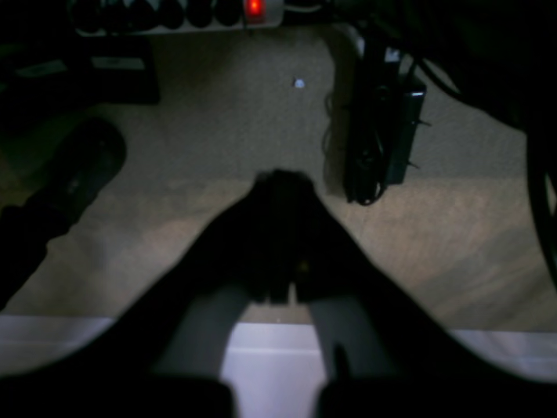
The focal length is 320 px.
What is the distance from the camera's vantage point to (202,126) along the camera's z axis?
25.60 inches

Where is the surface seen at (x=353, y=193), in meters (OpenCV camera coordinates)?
(0.156, -0.032, 0.666)

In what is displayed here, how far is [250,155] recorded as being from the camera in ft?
2.251

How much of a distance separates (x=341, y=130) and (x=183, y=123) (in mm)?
323

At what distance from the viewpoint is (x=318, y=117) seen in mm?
629

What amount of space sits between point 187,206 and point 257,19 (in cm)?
46.7

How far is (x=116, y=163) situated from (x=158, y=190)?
112mm

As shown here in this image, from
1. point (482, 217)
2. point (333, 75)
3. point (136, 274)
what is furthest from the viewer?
point (136, 274)

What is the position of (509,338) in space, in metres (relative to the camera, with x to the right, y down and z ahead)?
(0.777, 0.436, 1.058)

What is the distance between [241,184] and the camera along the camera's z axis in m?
0.730

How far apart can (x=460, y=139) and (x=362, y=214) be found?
0.848 ft

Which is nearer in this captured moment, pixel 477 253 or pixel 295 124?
pixel 295 124

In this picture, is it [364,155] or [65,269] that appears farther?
[65,269]

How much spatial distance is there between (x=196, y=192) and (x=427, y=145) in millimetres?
520

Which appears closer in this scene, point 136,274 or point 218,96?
point 218,96

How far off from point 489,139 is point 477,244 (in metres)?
0.300

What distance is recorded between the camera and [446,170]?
2.264ft

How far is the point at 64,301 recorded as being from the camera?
1012 millimetres

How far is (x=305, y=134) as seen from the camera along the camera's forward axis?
65.2 cm

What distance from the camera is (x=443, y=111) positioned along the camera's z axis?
61.4 centimetres

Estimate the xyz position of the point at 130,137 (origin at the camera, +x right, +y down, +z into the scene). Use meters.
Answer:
(-0.315, -0.152, 0.668)

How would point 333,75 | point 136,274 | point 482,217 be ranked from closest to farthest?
1. point 333,75
2. point 482,217
3. point 136,274

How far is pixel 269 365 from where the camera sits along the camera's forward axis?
96.8 cm
